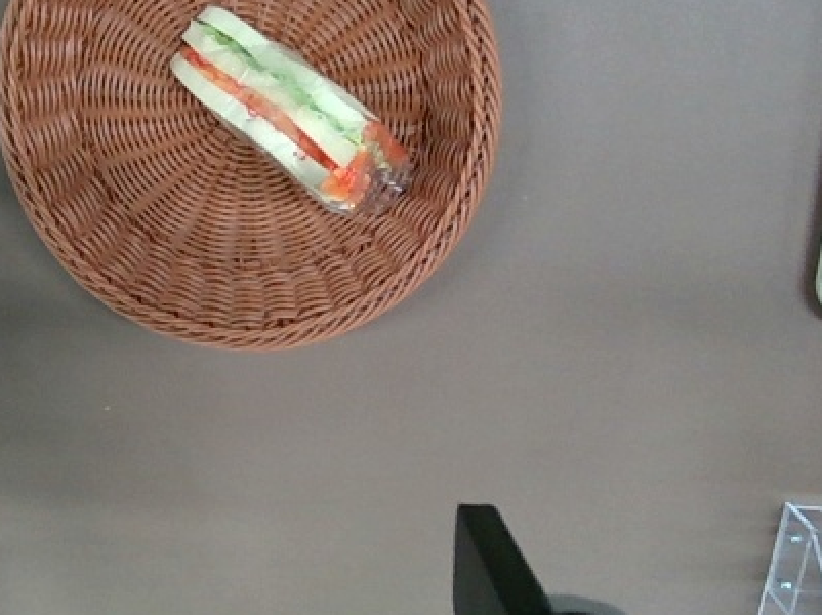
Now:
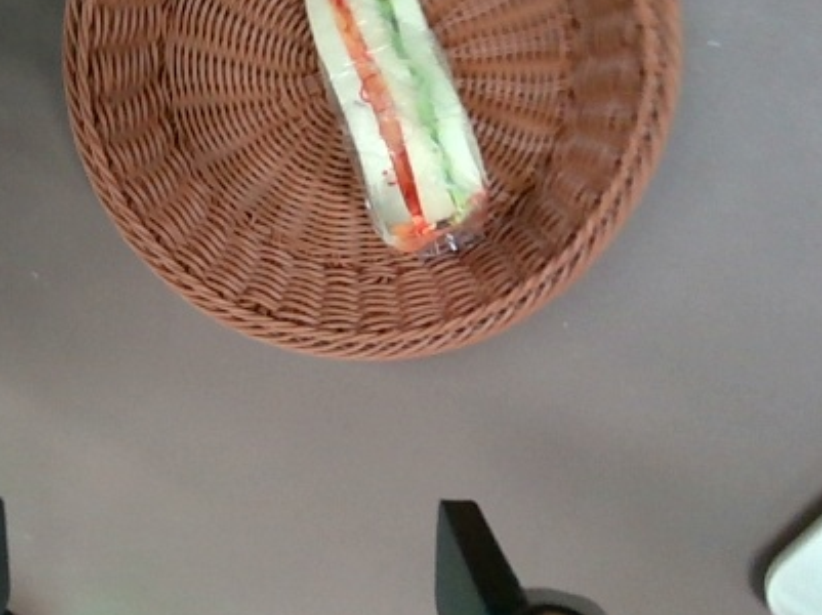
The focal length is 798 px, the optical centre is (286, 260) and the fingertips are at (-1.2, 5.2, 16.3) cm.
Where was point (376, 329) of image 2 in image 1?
[376, 283]
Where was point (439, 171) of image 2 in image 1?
[331, 128]
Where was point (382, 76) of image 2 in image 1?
[256, 92]
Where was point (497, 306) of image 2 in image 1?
[452, 209]
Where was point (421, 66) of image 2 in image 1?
[279, 68]
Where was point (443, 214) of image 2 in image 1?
[350, 155]
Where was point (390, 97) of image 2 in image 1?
[269, 102]
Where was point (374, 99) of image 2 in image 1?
[260, 111]
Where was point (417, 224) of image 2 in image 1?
[339, 176]
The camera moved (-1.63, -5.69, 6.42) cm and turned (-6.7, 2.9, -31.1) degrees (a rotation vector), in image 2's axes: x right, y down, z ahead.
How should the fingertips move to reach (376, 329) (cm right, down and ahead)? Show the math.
Same point in image 1: (376, 283)
Lens distortion: small
Without the rotation = (376, 283) rotated by (6.7, -2.9, 31.1) degrees = (337, 227)
Disparity in y = 227 - 329 = -102 px
Pixels from centre = 227 - 260 = -33 px
Depth = (focal length * move down - pixels from centre * move ahead) / disparity = (798 * (-5.69) - (-33) * 6.42) / (-102) = (-4540.62 - (-211.86)) / (-102) = -4328.76 / (-102) = 42.4 cm
Right of the camera = (x - centre x) * depth / focal length = (376 - 286) * 42.4 / 798 = 4.8 cm
Down from the camera = (y - centre y) * depth / focal length = (329 - 260) * 42.4 / 798 = 3.7 cm
From the fingertips = (right, down, depth) - fingertips = (4.8, 3.7, 42.4) - (-1.2, 5.2, 16.3) = (6.0, -1.5, 26.1) cm
Between the fingers? no
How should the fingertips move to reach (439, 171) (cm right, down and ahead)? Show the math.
Same point in image 1: (331, 128)
Lens distortion: small
Without the rotation = (331, 128) rotated by (6.7, -2.9, 31.1) degrees = (381, 68)
Disparity in y = 68 - 171 = -103 px
Pixels from centre = 68 - 260 = -192 px
Depth = (focal length * move down - pixels from centre * move ahead) / disparity = (798 * (-5.69) - (-192) * 6.42) / (-103) = (-4540.62 - (-1232.64)) / (-103) = -3307.98 / (-103) = 32.1 cm
Right of the camera = (x - centre x) * depth / focal length = (439 - 286) * 32.1 / 798 = 6.2 cm
Down from the camera = (y - centre y) * depth / focal length = (171 - 260) * 32.1 / 798 = -3.6 cm
From the fingertips = (right, down, depth) - fingertips = (6.2, -3.6, 32.1) - (-1.2, 5.2, 16.3) = (7.4, -8.8, 15.8) cm
Between the fingers? no
